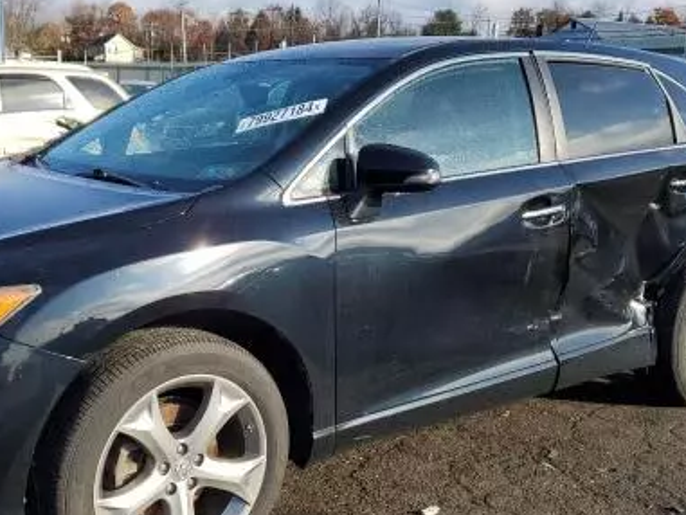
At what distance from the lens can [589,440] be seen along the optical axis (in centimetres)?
433

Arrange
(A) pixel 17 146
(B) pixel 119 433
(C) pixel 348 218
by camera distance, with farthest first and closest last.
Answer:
(A) pixel 17 146
(C) pixel 348 218
(B) pixel 119 433

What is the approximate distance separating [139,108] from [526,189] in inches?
67.2

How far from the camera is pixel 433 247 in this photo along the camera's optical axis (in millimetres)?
3466

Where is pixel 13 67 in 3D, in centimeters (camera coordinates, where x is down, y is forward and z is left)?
(-209, 1046, 361)

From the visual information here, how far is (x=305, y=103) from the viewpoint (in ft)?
11.5

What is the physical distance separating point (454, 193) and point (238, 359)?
111 cm

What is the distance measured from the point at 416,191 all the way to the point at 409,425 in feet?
2.76

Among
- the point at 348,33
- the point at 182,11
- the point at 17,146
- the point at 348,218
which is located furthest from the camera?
the point at 182,11

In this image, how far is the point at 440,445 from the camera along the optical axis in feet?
13.7

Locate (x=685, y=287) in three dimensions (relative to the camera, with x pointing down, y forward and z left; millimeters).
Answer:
(134, 4492, -1526)

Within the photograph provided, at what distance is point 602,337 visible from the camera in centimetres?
419

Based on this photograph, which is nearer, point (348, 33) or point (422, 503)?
point (422, 503)

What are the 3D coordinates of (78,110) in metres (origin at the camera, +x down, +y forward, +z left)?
(-1.63, 10.65, 2.94)

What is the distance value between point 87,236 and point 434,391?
56.2 inches

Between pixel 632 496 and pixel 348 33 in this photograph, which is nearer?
pixel 632 496

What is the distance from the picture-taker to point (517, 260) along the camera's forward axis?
3757 mm

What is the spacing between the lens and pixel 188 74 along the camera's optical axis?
177 inches

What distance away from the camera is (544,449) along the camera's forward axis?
421cm

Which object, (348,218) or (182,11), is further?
(182,11)

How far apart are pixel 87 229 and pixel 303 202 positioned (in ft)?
2.41

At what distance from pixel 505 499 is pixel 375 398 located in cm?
73

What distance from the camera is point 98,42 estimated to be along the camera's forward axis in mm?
77596
